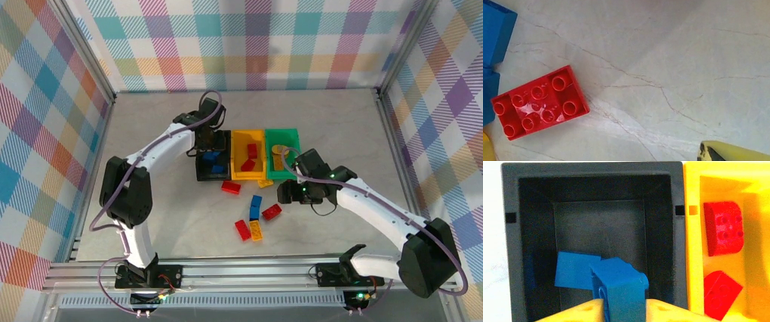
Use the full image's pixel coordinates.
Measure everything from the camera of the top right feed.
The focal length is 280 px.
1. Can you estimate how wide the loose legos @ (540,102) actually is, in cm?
3
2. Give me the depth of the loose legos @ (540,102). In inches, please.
7
